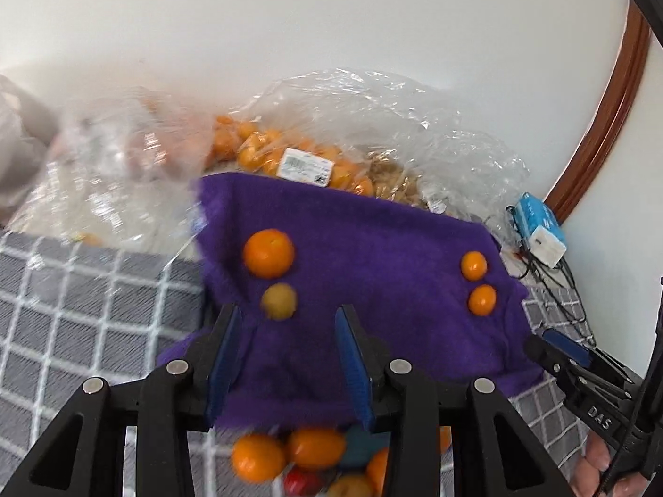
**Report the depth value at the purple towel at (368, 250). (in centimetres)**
Roughly 28.5 cm.

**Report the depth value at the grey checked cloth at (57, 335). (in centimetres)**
Roughly 15.4 cm.

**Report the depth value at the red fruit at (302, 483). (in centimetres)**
Roughly 12.5 cm.

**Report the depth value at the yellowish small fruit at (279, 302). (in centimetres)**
Roughly 20.2 cm.

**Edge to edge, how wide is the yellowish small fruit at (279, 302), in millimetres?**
Roughly 27 mm.

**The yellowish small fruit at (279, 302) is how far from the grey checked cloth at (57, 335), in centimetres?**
Roughly 17.3 cm.

